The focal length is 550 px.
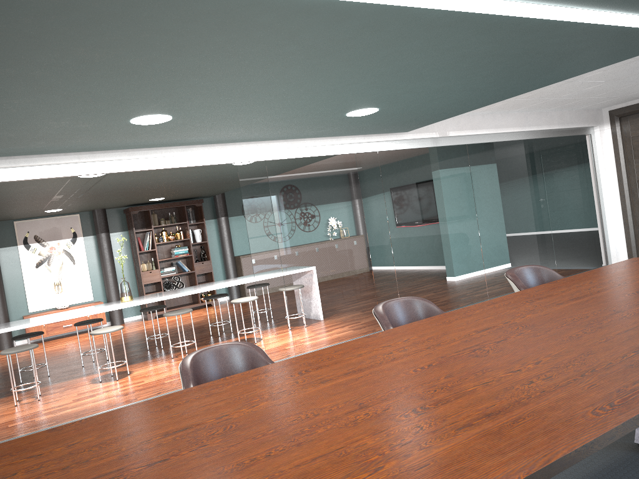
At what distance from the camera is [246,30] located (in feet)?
6.91

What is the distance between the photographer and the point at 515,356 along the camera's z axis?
6.31ft

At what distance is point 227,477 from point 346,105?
294 centimetres

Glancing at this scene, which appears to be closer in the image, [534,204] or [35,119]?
[35,119]

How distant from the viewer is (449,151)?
20.1 ft

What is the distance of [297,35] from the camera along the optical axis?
88.8 inches

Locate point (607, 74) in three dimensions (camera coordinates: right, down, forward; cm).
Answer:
(261, -150, 502)

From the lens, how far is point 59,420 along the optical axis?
175 inches

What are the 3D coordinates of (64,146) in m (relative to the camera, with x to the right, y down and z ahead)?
(-1.74, -0.63, 3.78)

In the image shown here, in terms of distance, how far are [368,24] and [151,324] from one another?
783 cm

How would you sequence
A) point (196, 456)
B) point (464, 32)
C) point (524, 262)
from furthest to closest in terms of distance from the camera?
point (524, 262) → point (464, 32) → point (196, 456)

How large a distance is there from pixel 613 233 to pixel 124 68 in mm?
7043

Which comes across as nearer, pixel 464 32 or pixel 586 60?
pixel 464 32

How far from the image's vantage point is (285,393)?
1.90 meters

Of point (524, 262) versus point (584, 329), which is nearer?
point (584, 329)

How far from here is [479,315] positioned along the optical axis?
2.67 m

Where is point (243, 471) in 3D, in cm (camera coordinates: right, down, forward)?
(-18, 56, 133)

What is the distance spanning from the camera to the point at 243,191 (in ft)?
15.9

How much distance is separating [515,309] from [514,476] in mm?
1664

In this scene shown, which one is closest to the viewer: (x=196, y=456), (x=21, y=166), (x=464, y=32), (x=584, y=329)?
(x=196, y=456)

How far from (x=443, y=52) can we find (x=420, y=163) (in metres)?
3.10

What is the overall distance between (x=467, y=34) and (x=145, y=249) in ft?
26.7

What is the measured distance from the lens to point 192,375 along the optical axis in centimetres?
241
